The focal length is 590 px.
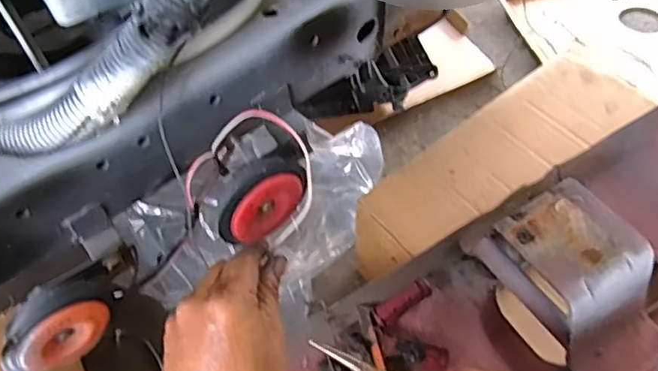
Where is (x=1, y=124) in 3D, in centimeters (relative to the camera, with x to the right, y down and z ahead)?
(-22.2, -4.1, 38.0)

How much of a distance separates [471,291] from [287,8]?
1.247ft

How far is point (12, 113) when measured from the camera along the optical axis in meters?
0.379

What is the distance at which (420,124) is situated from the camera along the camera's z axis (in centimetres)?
106.6

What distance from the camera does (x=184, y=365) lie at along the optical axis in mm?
367

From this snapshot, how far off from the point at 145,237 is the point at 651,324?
0.638 metres

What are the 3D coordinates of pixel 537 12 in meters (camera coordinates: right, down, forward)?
(0.419, -0.353, 1.192)

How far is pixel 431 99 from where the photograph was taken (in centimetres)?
107.3

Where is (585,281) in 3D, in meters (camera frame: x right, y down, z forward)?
(0.228, 0.084, 0.549)

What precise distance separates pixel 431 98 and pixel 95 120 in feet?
2.492

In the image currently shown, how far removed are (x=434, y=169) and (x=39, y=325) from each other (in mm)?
507

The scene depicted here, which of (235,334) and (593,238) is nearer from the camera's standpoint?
(235,334)

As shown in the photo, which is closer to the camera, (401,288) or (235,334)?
(235,334)

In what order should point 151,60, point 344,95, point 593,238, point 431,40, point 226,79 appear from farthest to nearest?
point 431,40, point 344,95, point 593,238, point 226,79, point 151,60

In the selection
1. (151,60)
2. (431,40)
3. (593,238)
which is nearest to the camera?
(151,60)

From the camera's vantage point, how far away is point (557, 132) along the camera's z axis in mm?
796

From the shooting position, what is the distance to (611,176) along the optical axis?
2.451 ft

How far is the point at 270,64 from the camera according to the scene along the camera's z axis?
0.478m

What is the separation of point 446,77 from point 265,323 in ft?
2.547

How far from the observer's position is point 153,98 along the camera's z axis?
1.371 feet

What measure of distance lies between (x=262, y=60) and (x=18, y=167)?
200 millimetres

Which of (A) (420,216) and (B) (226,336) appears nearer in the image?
(B) (226,336)

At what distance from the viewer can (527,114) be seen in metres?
0.814
